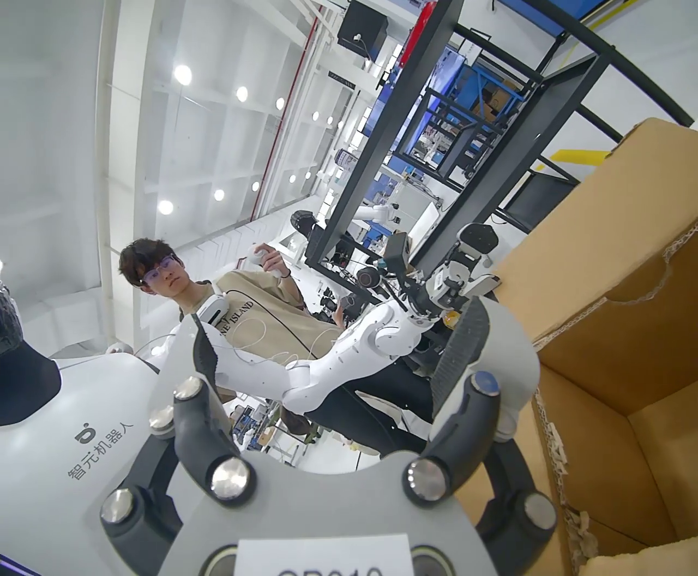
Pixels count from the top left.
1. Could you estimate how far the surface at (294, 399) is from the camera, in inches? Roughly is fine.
25
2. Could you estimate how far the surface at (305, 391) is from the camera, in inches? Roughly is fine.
24
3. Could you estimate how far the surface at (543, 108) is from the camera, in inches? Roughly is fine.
23
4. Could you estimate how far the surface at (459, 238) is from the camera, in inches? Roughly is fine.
16
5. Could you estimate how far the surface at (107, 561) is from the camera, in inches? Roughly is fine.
9
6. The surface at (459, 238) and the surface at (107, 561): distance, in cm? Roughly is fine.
59
